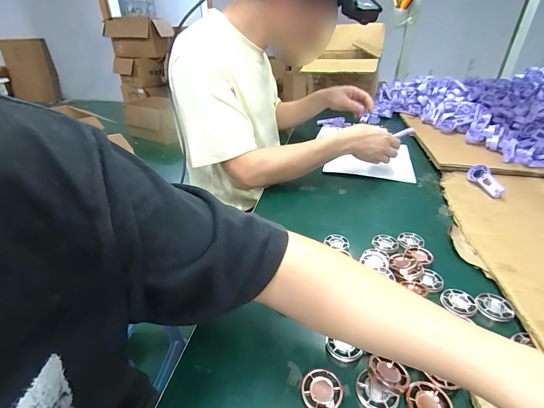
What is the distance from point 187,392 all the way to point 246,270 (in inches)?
5.78

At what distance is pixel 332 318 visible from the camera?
268 mm

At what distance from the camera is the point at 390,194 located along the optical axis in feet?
2.128

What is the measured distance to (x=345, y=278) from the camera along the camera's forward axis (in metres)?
0.265

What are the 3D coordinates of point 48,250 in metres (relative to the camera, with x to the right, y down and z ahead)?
(-0.147, 0.030, 0.193)

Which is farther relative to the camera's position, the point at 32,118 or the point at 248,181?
the point at 248,181

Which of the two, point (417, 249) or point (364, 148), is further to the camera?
point (364, 148)

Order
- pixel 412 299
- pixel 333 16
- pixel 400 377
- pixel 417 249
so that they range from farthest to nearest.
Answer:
pixel 333 16 → pixel 417 249 → pixel 400 377 → pixel 412 299

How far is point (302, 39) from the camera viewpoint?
962mm

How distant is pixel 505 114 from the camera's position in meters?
0.796

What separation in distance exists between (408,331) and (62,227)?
264 millimetres

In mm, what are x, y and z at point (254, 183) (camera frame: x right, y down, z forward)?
(-37, -44, 628)

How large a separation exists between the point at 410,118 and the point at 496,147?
15.21 inches

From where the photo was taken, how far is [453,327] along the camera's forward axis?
0.770ft

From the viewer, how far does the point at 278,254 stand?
0.276m

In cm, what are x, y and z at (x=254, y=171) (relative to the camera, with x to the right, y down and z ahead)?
(-3.7, -6.8, 60.7)

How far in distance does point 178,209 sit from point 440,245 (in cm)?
43.2

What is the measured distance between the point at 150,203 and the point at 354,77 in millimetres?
1151

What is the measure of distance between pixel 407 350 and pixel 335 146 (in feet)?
1.483

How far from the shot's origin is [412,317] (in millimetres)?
243

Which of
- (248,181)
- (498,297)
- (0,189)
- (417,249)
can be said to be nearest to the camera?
(0,189)

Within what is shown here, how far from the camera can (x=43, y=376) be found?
227mm

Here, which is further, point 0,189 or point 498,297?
point 498,297
